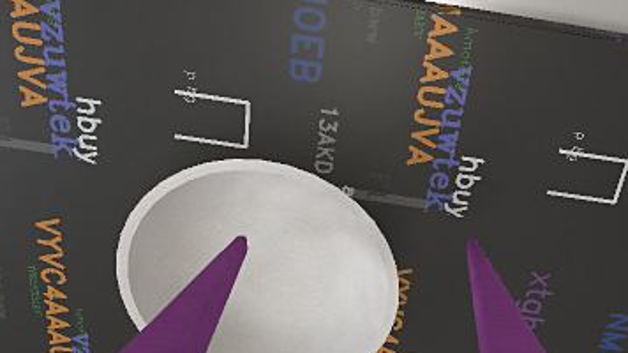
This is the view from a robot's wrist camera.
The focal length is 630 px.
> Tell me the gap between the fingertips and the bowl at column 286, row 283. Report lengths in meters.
It's 0.031 m.
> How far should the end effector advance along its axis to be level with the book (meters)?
0.014 m along the approach axis.
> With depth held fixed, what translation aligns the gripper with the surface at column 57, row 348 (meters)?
Just 0.102 m left and 0.048 m down.
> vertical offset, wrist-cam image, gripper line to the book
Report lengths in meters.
You need 0.038 m up.
